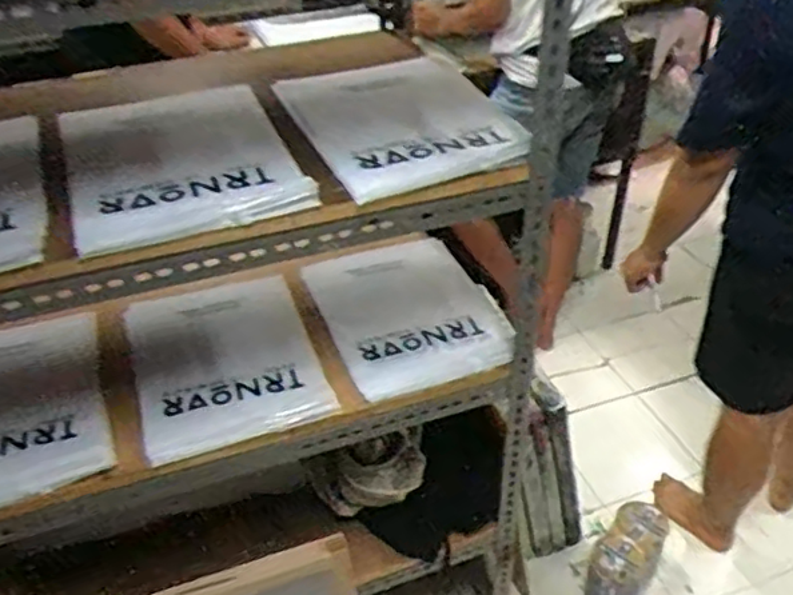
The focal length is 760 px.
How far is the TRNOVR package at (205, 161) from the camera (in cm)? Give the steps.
Opposite edges: (71, 222), (316, 182)
Physical size ≈ 30.0 cm
Apparent size = √((316 - 71)² + (222 - 182)²) = 248 px
Distance = focal length × physical size / apparent size = 760 × 30.0 / 248 = 91.9 cm
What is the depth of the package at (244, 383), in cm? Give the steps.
Opposite edges: (143, 443), (333, 389)
Physical size ≈ 28.7 cm
Apparent size = √((333 - 143)² + (443 - 389)²) = 198 px
Distance = focal length × physical size / apparent size = 760 × 28.7 / 198 = 110.2 cm
